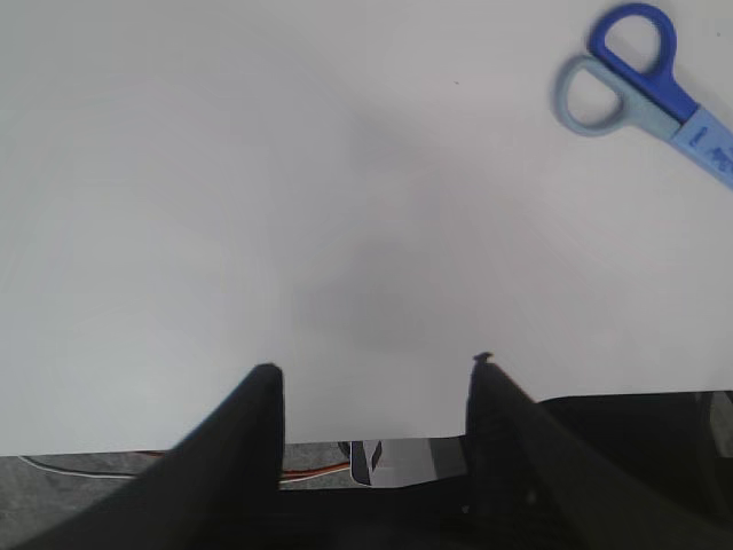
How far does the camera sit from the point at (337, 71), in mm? 225
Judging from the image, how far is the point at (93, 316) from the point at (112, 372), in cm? 3.3
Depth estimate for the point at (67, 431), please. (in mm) 297
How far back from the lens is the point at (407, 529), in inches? 11.6
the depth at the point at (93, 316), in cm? 26.9
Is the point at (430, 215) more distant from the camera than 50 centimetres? no
